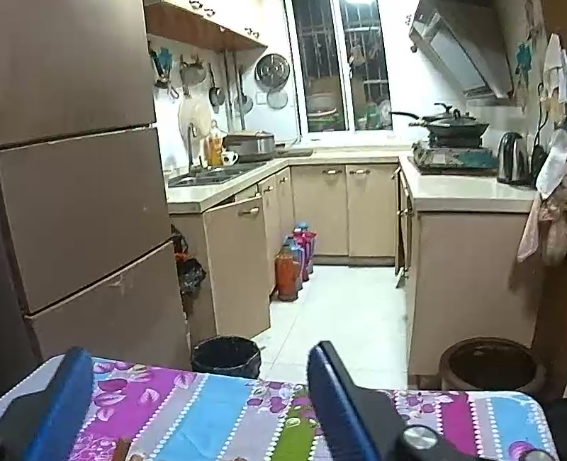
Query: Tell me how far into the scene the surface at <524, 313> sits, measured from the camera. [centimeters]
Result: 146.5 cm
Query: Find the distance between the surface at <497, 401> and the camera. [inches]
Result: 19.8 in
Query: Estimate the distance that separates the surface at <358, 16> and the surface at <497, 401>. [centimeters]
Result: 328.2 cm
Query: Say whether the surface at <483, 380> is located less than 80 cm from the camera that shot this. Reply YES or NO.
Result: NO
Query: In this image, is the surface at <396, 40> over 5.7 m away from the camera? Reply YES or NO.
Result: NO
